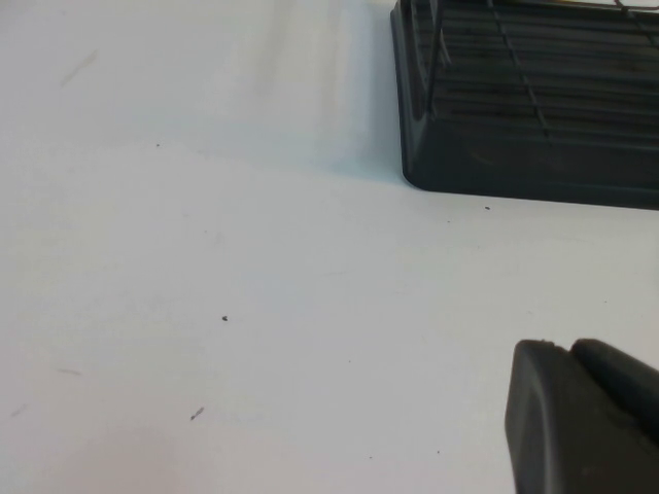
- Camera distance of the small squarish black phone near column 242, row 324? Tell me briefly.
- I can't tell, because I don't see any small squarish black phone.
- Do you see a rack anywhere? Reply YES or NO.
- YES.
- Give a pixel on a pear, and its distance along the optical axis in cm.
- This image doesn't seem to have a pear in it.
